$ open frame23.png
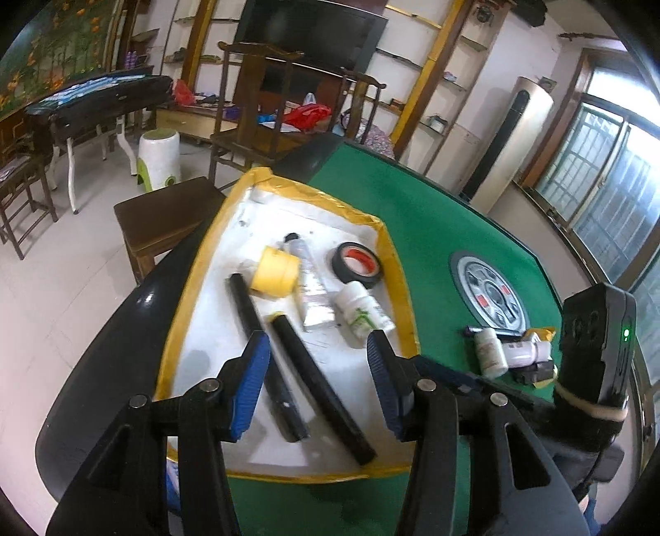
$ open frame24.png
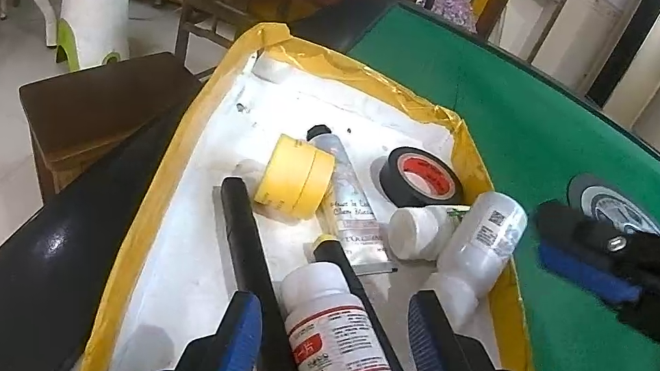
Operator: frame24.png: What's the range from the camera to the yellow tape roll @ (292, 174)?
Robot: 0.200 m
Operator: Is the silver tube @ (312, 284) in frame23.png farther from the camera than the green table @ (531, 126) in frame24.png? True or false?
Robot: false
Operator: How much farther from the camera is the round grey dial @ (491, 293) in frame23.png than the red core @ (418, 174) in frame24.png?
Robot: 0.085 m
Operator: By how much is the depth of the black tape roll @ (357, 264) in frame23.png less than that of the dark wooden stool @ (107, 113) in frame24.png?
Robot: 0.344 m
